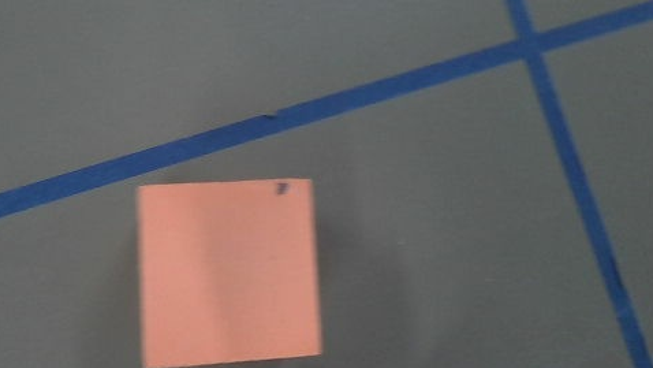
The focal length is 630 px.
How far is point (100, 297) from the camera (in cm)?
26.9
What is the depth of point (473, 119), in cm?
30.1
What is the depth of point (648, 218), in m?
0.31
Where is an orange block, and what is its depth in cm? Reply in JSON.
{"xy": [230, 287], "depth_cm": 21.6}
